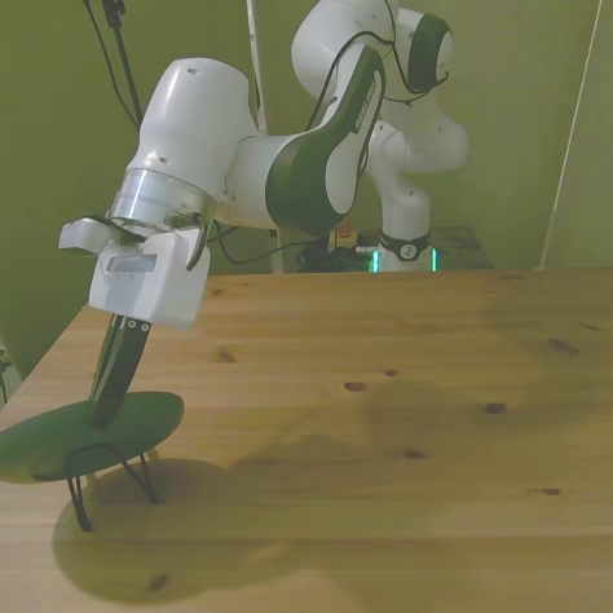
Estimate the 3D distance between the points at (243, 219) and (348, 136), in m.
0.136
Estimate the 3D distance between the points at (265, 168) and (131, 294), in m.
0.171
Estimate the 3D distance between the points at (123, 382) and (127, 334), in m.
0.044
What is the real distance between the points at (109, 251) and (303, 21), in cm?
35.2
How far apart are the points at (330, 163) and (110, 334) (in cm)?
25.5
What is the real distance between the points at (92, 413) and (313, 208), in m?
0.267
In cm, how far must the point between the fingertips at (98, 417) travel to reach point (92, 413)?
1.5
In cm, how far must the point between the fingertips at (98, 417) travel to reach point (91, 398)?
1.8
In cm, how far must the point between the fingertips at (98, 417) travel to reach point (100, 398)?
2.4
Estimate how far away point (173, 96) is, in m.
0.435
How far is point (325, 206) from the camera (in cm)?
47.4
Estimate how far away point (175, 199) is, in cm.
42.9
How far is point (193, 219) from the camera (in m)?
0.395
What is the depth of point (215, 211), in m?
0.468
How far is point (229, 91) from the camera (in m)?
0.453
